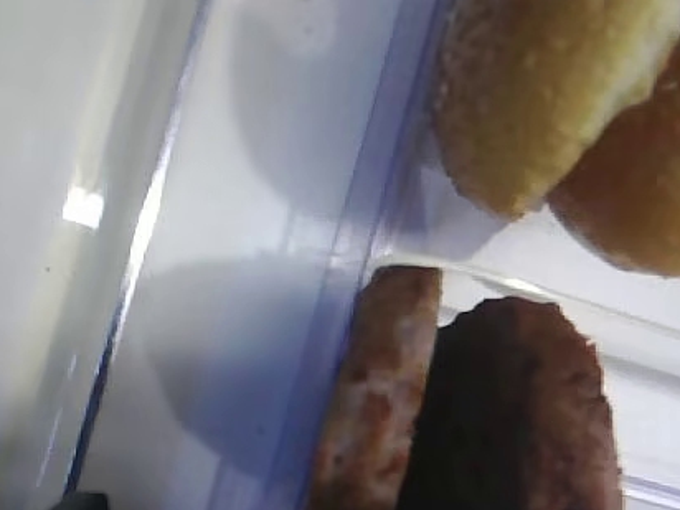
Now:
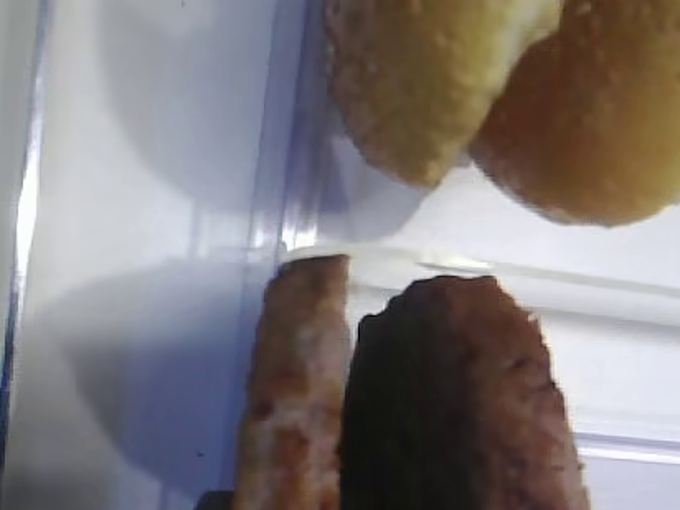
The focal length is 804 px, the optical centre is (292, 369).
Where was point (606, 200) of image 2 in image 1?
[667, 252]
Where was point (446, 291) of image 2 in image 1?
[516, 309]
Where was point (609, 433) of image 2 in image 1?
[636, 475]
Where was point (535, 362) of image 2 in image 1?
[590, 377]
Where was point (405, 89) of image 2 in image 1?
[508, 131]
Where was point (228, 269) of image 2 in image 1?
[311, 270]
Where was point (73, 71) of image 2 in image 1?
[205, 78]
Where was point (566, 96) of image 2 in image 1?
[646, 157]
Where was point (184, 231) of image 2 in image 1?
[278, 231]
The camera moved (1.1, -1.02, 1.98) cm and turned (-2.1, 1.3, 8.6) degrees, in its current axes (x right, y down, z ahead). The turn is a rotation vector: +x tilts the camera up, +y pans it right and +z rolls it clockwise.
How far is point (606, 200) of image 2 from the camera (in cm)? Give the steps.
Match in image 1: (667, 252)
Lens distortion: small
Corrected for the turn = (667, 252) rotated by (2.1, -1.3, -8.6) degrees = (624, 170)
Shift in y = 170 - 200 = -30 px
Pixels from centre = 170 - 369 = -199 px
Depth = (focal length × move down - pixels from centre × move ahead) / shift = (804 × (-1.02) - (-199) × 1.98) / (-30) = (-820.08 - (-394.02)) / (-30) = -426.06 / (-30) = 14.2 cm
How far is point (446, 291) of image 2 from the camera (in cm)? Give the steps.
Match in image 1: (516, 309)
Lens distortion: small
Corrected for the turn = (516, 309) rotated by (2.1, -1.3, -8.6) degrees = (484, 248)
Shift in y = 248 - 291 = -43 px
Pixels from centre = 248 - 369 = -121 px
Depth = (focal length × move down - pixels from centre × move ahead) / shift = (804 × (-1.02) - (-121) × 1.98) / (-43) = (-820.08 - (-239.58)) / (-43) = -580.5 / (-43) = 13.5 cm
